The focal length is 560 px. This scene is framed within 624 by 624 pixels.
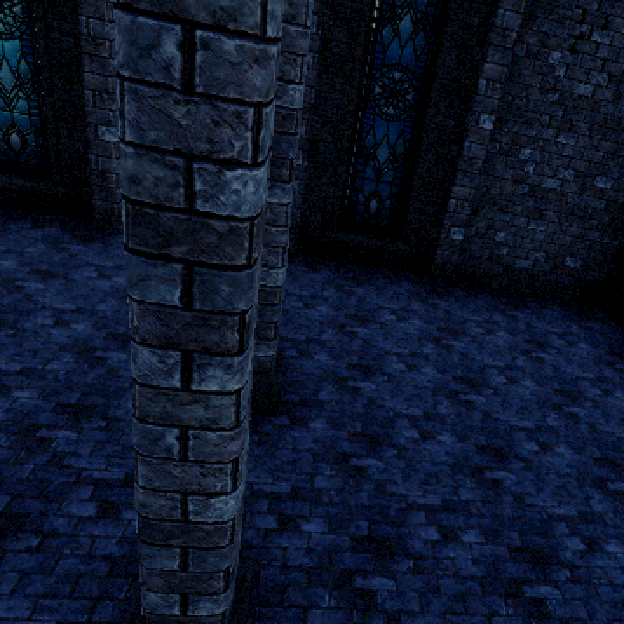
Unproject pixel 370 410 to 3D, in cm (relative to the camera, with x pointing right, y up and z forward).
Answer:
(73, -121, 661)

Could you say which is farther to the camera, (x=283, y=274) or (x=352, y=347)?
(x=352, y=347)

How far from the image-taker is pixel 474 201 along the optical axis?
32.8ft

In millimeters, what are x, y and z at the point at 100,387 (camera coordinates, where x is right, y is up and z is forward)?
(-2234, -864, 6451)

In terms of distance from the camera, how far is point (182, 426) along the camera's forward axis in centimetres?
268

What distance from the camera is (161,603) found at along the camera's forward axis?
3262 mm

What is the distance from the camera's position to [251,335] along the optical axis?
273 cm

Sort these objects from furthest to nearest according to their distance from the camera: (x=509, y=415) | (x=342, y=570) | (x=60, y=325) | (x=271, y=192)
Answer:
(x=60, y=325) → (x=509, y=415) → (x=271, y=192) → (x=342, y=570)

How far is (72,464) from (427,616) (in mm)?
3442

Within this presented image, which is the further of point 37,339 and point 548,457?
point 37,339

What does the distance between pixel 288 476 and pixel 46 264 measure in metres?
5.53

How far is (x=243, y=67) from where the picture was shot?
6.65ft

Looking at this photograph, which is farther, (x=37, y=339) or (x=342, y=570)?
(x=37, y=339)

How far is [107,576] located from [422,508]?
277cm

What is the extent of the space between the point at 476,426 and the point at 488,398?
74 centimetres

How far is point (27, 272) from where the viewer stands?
869 centimetres

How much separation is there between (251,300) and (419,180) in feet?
26.7

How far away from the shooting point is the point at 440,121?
968 cm

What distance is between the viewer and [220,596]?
3.25 m

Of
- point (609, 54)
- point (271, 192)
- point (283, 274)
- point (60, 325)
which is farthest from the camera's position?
point (609, 54)

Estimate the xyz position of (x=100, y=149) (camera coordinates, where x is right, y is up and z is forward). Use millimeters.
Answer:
(-3285, 2544, 9986)

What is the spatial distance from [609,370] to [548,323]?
1590mm

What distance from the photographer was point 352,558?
15.2ft
